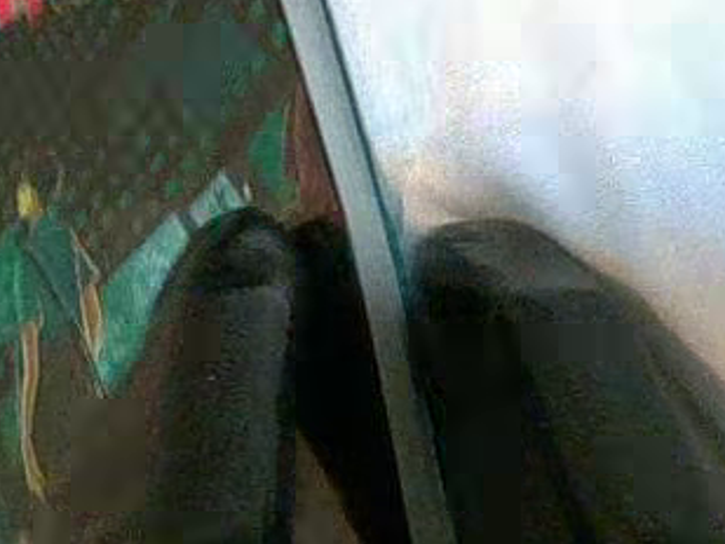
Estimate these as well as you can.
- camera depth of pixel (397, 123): 99 mm
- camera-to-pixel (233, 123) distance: 110 mm
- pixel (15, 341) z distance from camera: 140 mm
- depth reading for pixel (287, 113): 106 mm
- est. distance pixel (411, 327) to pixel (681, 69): 39 mm
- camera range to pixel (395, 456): 97 mm
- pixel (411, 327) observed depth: 103 mm
